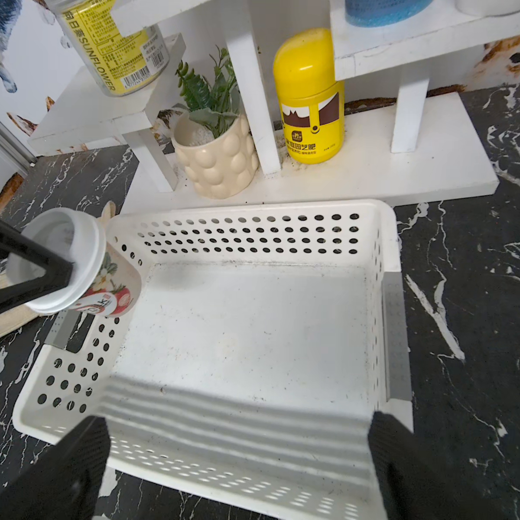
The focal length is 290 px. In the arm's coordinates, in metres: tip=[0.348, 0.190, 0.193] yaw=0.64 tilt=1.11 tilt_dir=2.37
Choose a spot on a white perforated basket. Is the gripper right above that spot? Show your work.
White perforated basket: at (241, 325)
Where the gripper would land: (306, 464)
Gap right in the picture ≈ -0.053 m
Gap up in the picture ≈ 0.116 m
Picture right, in the arm's axes = (cos(yaw), sin(yaw)) = (cos(0.64), sin(0.64)) = (0.802, 0.597)
Picture up, in the arm's axes = (-sin(yaw), cos(yaw)) = (-0.597, 0.802)
Move = gap right × picture right + gap up × picture up = -0.053 × (0.802, 0.597) + 0.116 × (-0.597, 0.802) = (-0.112, 0.061) m
New position = tip + move = (0.348, 0.190) + (-0.112, 0.061) = (0.236, 0.251) m
Length of the move = √((-0.112)² + 0.061²) = 0.128 m
Lined up (within 0.02 m)? 0.128 ≥ 0.02, so no
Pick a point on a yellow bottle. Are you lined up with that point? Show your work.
Yellow bottle: at (309, 94)
Where the gripper would land: (306, 464)
Gap right in the picture ≈ 0.053 m
Gap up in the picture ≈ 0.295 m
Picture right, in the arm's axes = (cos(yaw), sin(yaw)) = (cos(0.64), sin(0.64)) = (0.802, 0.597)
Picture up, in the arm's axes = (-sin(yaw), cos(yaw)) = (-0.597, 0.802)
Move = gap right × picture right + gap up × picture up = 0.053 × (0.802, 0.597) + 0.295 × (-0.597, 0.802) = (-0.134, 0.268) m
New position = tip + move = (0.348, 0.190) + (-0.134, 0.268) = (0.214, 0.458) m
Length of the move = √((-0.134)² + 0.268²) = 0.300 m
Lined up (within 0.02 m)? 0.300 ≥ 0.02, so no
